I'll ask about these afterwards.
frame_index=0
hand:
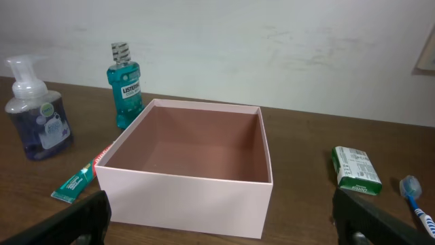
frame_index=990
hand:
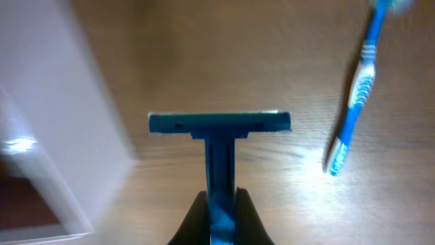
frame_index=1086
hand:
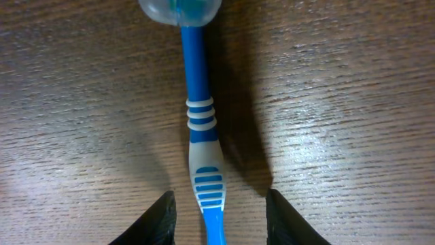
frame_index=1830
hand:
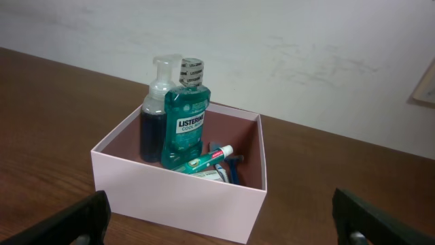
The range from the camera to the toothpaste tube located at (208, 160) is 37 cm.
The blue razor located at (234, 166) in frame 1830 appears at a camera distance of 39 cm.
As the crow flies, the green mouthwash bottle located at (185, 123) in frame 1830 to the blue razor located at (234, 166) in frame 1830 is 13 cm.
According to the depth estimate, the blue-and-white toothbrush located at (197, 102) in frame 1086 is 7 cm from the camera.
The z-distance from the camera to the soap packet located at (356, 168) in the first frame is 35 cm.
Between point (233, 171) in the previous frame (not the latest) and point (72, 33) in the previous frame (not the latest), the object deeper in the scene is point (233, 171) in the previous frame (not the latest).
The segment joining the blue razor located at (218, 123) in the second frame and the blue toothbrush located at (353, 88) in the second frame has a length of 17 cm.
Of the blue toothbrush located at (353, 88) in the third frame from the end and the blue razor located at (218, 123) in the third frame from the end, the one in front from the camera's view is the blue razor.
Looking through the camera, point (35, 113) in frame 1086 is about 8 cm away.
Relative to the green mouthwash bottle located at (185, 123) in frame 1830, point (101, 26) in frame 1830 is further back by 31 cm.
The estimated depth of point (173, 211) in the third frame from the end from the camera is 28 cm.
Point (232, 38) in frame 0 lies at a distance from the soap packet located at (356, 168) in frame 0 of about 40 cm.
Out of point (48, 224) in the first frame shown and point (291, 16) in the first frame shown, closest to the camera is point (48, 224) in the first frame shown.
